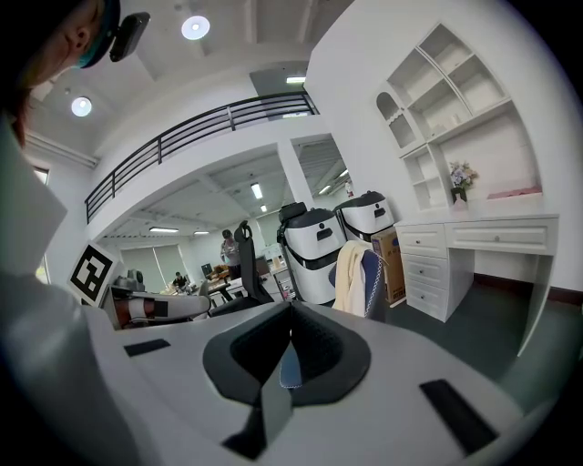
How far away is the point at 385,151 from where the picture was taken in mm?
1239

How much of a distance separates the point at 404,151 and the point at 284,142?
170.1 cm

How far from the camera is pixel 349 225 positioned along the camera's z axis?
144.2 cm

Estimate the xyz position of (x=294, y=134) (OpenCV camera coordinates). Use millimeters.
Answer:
(32, -1631, 1966)

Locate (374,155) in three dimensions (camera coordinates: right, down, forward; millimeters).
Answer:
(1011, -971, 1415)

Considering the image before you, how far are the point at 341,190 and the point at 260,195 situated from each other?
3654 mm

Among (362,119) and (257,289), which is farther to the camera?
(362,119)

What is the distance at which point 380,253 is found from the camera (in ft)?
3.48

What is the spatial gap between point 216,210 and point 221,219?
0.83 m

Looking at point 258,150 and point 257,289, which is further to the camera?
point 258,150

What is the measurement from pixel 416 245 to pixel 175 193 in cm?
391.7

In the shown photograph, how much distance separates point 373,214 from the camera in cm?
127.2

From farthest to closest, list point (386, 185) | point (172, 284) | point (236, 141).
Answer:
point (172, 284) → point (236, 141) → point (386, 185)

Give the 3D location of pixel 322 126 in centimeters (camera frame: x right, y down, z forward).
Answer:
(53.3, -189.1, 204.7)

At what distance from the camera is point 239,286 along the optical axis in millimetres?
1873

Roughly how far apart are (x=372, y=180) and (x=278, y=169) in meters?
2.47

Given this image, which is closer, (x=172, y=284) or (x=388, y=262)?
(x=388, y=262)

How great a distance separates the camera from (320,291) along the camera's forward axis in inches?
45.05

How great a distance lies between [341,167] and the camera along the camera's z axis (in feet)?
14.78

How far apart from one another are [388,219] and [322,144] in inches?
97.33

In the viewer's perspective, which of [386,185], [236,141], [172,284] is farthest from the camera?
[172,284]

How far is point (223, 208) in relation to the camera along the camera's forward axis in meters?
4.70

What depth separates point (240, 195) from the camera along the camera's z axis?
13.454 feet
